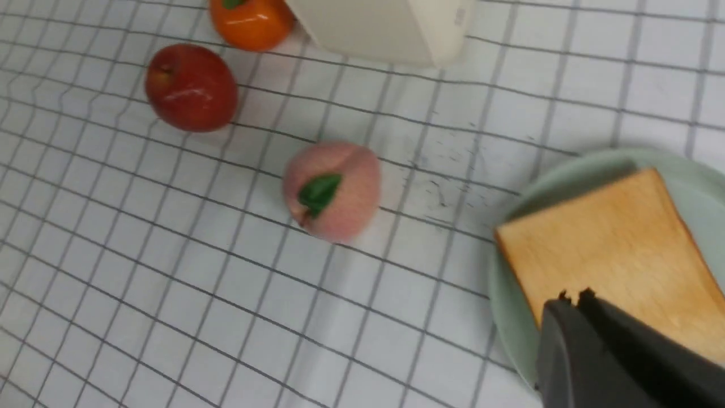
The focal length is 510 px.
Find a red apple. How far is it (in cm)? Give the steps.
Location: (190, 80)
Edge pixels: (145, 87), (237, 87)
Size in pixels = 237 − 145 = 92 px
True size ≈ 8.0 cm
Distance = focal length × true size / size in pixels = 510 × 8.0 / 92 = 44.3 cm
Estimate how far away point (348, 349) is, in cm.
40.8
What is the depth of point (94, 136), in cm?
58.3
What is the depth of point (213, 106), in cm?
45.8
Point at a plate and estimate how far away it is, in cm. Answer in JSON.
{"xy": [695, 183], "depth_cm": 34.5}
